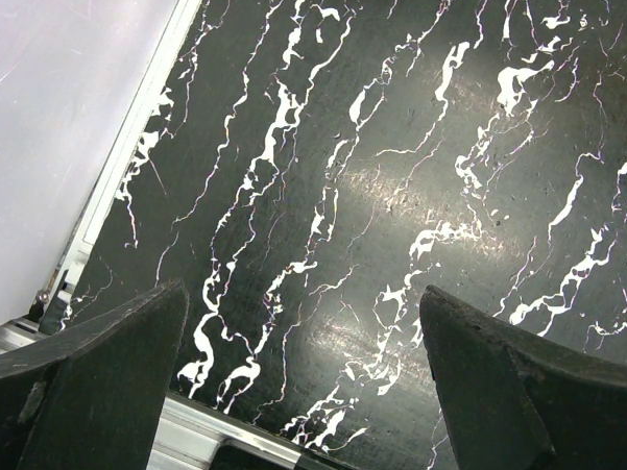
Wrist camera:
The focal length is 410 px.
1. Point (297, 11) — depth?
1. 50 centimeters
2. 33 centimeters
2
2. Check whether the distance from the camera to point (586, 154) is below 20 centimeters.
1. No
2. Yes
1
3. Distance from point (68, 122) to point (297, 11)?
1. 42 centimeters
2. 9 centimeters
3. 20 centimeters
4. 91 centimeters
3
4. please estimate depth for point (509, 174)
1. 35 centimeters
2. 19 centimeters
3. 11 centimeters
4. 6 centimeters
1
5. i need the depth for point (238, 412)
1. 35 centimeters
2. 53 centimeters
1
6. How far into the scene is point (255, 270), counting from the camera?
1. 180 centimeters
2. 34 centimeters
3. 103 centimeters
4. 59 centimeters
2
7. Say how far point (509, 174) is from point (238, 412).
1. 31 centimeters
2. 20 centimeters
1
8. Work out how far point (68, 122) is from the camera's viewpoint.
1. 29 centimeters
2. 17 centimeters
1
